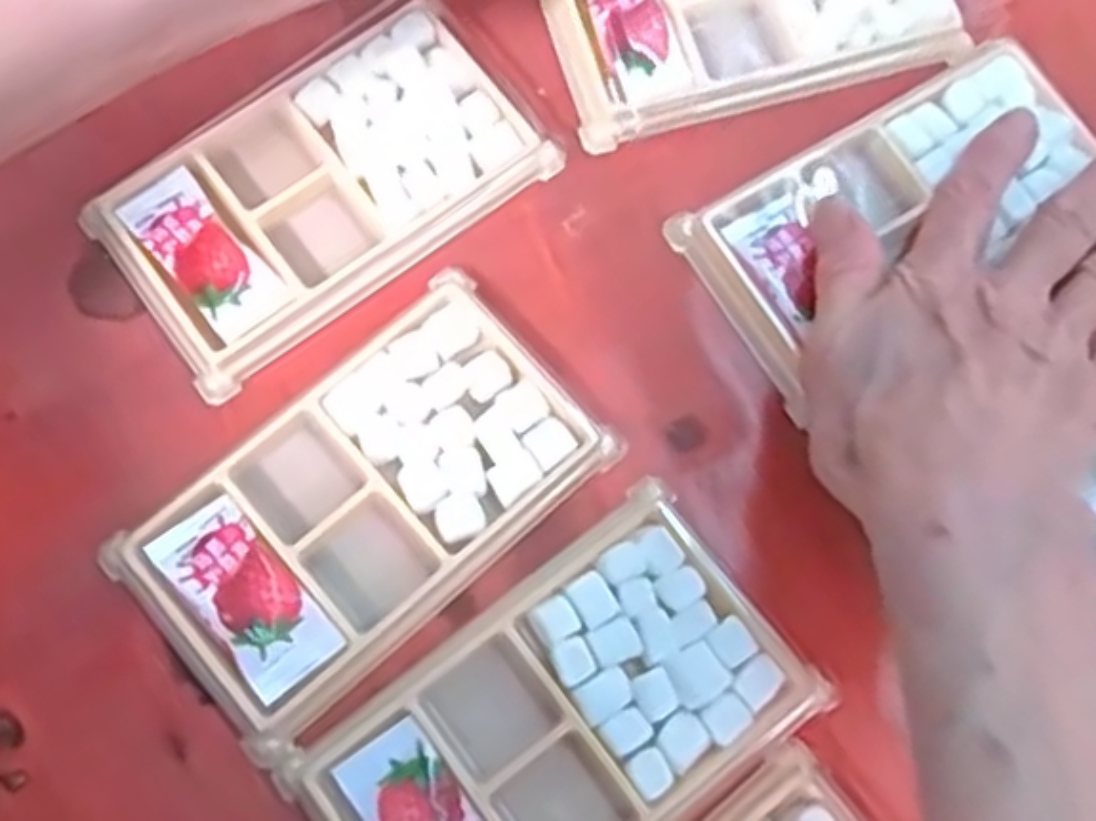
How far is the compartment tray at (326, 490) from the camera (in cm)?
32.8
